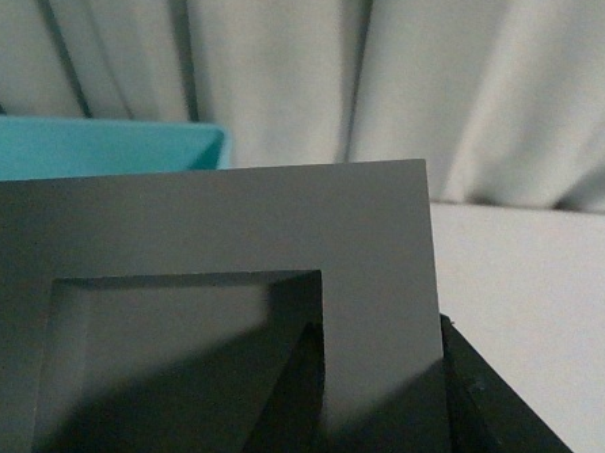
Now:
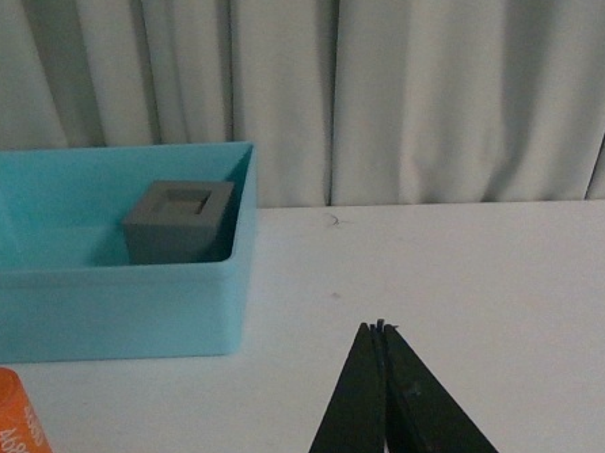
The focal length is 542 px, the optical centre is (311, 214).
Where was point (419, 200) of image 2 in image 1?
[472, 195]
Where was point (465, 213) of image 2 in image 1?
[535, 230]
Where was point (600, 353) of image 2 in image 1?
out of view
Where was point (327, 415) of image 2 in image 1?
on the gripper
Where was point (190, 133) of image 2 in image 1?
[130, 98]
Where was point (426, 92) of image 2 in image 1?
[519, 67]
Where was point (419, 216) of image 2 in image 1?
[468, 229]
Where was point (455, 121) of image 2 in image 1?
[554, 110]
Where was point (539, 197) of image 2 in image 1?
out of view
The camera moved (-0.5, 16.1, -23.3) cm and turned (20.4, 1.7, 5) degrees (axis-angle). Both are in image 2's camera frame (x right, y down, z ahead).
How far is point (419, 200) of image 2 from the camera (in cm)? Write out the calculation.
In image 1: (472, 195)
Lens distortion: small
Corrected for the turn = (472, 195) rotated by (-20.4, -1.7, -5) degrees = (468, 379)
Parallax in y = 379 - 200 = 179 px
Pixels from centre = 379 - 214 = 165 px
Depth = (focal length × move down - pixels from centre × move ahead) / parallax = (542 × 16.1 - 165 × (-23.3)) / 179 = (8726.2 - (-3844.5)) / 179 = 12570.7 / 179 = 70.2 cm
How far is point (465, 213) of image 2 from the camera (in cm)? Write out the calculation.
In image 1: (535, 230)
Lens distortion: small
Corrected for the turn = (535, 230) rotated by (-20.4, -1.7, -5) degrees = (541, 411)
Parallax in y = 411 - 213 = 198 px
Pixels from centre = 411 - 214 = 197 px
Depth = (focal length × move down - pixels from centre × move ahead) / parallax = (542 × 16.1 - 197 × (-23.3)) / 198 = (8726.2 - (-4590.1)) / 198 = 13316.3 / 198 = 67.3 cm
